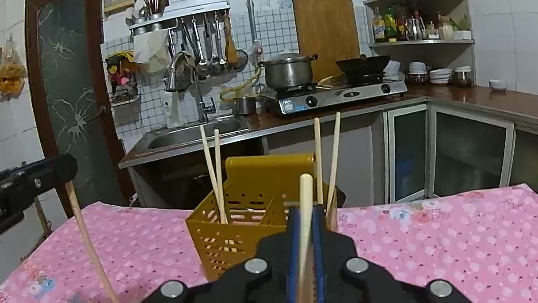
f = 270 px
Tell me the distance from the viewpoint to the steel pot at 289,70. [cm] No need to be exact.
129 cm
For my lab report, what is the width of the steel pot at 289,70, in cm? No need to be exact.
24 cm
